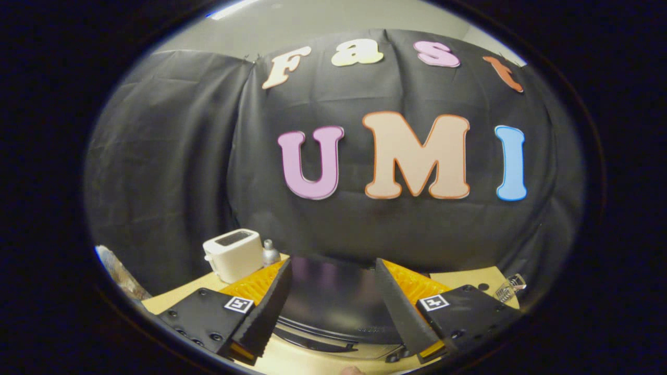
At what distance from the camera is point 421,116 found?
445mm

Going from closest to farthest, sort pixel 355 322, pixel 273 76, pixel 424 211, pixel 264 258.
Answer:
pixel 355 322 < pixel 264 258 < pixel 424 211 < pixel 273 76

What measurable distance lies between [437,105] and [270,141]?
68.0 centimetres

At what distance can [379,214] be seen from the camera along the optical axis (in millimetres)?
573

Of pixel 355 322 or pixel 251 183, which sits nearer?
pixel 355 322

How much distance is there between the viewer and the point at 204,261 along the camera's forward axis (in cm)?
53.7

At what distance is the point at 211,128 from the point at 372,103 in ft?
2.373

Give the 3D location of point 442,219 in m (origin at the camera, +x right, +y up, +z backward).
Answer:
(0.349, -0.096, -0.486)

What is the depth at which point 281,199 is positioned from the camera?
713mm

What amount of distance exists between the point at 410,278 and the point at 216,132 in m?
0.916

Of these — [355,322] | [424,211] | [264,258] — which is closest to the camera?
[355,322]

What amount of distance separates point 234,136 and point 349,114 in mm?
598

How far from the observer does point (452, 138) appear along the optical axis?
1.378ft

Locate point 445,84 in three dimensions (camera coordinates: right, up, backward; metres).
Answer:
(0.381, 0.445, -0.384)

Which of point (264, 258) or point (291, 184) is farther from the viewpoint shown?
point (291, 184)

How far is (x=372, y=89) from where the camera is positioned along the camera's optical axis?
1.578ft

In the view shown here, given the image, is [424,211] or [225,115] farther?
[225,115]

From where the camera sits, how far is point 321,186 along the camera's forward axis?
2.091 ft

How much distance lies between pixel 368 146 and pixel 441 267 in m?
0.572

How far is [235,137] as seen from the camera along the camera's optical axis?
71.1 centimetres

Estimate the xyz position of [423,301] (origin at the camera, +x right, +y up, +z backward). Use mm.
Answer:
(44, -64, -63)

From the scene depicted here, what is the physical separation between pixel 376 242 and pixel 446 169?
37.8 centimetres

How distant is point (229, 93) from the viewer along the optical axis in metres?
0.618
